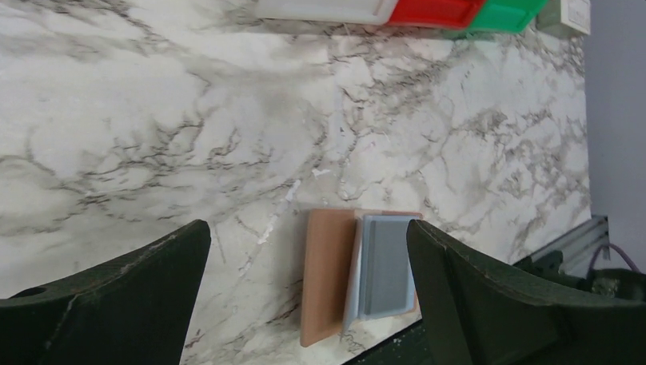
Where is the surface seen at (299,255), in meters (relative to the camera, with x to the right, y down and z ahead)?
(-0.019, 0.060, 0.284)

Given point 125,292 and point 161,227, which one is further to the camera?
point 161,227

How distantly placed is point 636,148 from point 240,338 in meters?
0.748

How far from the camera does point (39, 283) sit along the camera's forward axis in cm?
18.9

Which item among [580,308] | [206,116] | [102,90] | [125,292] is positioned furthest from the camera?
[206,116]

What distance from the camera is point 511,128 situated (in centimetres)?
47.9

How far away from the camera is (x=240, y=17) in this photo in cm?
25.2

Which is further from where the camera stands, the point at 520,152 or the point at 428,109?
the point at 520,152

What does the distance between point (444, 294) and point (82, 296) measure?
9.3cm

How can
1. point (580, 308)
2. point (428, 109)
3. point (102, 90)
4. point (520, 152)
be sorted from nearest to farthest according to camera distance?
point (580, 308) < point (102, 90) < point (428, 109) < point (520, 152)

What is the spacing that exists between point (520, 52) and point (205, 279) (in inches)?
20.06

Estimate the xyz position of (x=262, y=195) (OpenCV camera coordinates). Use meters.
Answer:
(-0.046, 0.010, 0.264)

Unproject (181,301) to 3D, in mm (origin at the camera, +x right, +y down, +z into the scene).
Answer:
(-48, 40, 117)

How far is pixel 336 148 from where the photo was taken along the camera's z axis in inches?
11.97

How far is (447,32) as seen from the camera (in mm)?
393

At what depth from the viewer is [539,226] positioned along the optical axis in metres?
0.533

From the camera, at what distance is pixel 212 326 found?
9.60 inches

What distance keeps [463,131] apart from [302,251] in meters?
0.253

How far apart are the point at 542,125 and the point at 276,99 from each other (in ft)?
1.525

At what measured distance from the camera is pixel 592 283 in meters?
0.441

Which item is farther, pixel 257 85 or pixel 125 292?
pixel 257 85

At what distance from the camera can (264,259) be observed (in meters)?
0.266

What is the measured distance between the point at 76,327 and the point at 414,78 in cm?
35.5
